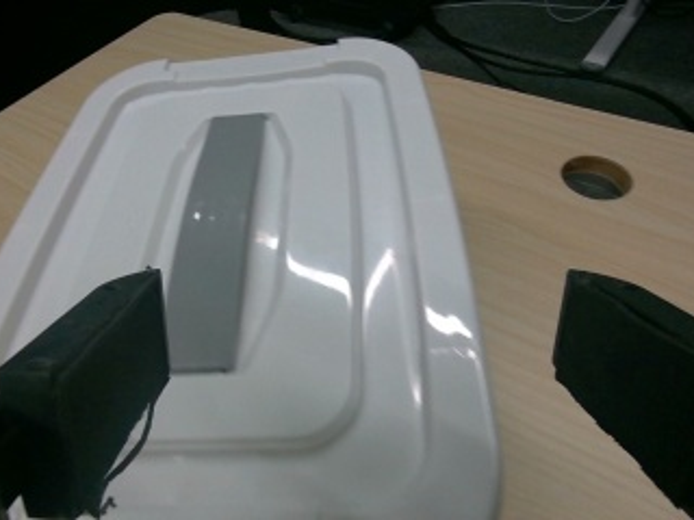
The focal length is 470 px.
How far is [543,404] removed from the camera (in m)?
0.26

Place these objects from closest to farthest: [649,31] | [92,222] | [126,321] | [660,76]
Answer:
[126,321] → [92,222] → [660,76] → [649,31]

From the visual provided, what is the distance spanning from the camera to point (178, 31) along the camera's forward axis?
561mm

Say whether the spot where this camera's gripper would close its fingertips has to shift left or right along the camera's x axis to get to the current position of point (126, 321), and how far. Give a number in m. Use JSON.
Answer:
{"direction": "left", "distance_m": 0.038}

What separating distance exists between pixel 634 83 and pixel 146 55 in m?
1.50

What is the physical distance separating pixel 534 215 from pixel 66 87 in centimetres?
49.2

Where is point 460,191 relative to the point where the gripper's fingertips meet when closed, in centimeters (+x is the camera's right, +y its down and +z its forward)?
(8.4, -6.1, 25.1)

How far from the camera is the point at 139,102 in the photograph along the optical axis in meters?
0.26

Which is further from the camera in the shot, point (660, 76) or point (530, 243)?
point (660, 76)

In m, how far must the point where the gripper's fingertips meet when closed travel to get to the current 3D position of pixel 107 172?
0.18

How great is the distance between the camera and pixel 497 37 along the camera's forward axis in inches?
67.07

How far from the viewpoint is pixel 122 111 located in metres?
0.25

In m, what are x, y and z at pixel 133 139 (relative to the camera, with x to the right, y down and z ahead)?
(-0.112, -0.063, 0.240)

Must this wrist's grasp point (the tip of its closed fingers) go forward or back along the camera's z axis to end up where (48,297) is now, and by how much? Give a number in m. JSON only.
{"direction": "forward", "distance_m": 0.074}

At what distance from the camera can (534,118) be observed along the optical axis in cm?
41.3

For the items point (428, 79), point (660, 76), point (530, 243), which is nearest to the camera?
point (530, 243)

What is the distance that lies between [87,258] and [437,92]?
35.2 centimetres

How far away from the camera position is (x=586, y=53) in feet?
5.27

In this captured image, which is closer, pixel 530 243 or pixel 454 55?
pixel 530 243

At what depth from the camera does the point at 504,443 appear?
0.817 ft

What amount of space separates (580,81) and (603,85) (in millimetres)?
69

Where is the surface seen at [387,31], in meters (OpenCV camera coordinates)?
(0.144, -0.834, 1.723)

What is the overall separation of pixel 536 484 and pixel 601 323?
18.9 cm

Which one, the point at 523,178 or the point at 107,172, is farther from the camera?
the point at 523,178

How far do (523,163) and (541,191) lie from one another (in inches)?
1.27

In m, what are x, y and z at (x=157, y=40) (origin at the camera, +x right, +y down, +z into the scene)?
(-0.228, -0.264, 0.549)

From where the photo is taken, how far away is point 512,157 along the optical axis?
15.13 inches
